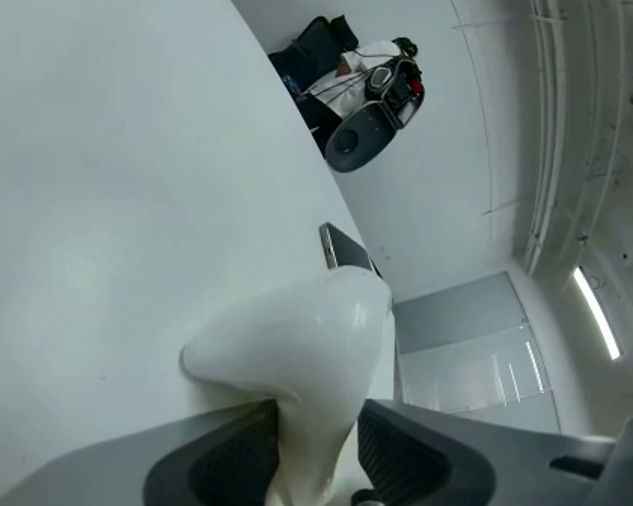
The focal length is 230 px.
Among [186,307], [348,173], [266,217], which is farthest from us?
[348,173]

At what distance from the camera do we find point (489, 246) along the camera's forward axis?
11.341 ft

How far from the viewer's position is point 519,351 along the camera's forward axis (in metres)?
2.674

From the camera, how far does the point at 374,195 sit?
9.696 ft

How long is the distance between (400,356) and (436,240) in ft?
7.161

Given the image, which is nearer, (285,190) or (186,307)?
(186,307)

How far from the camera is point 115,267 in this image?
8.0 cm

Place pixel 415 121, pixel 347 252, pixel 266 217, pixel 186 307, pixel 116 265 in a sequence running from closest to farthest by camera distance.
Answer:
pixel 116 265
pixel 186 307
pixel 266 217
pixel 347 252
pixel 415 121

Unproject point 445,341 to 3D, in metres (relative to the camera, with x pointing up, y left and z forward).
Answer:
(-1.499, -2.302, 3.471)

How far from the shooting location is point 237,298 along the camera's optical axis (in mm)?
133

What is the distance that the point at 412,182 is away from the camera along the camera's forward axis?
2.785m

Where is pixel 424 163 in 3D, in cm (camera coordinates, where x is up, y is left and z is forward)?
(112.3, -128.6, 258.6)

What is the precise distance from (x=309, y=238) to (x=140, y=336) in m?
0.195

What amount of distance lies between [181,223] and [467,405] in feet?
13.861

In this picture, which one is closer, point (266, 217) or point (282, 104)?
point (266, 217)

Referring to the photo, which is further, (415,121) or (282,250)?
(415,121)

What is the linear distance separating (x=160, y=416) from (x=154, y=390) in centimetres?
2.4

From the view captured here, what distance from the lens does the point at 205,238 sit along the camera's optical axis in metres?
0.131

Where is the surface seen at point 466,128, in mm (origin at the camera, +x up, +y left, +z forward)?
(1475, -1663, 2212)

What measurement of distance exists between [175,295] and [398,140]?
111.72 inches

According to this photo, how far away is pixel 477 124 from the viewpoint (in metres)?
2.152

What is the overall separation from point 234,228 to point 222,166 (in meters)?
0.054

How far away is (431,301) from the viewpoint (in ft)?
13.341
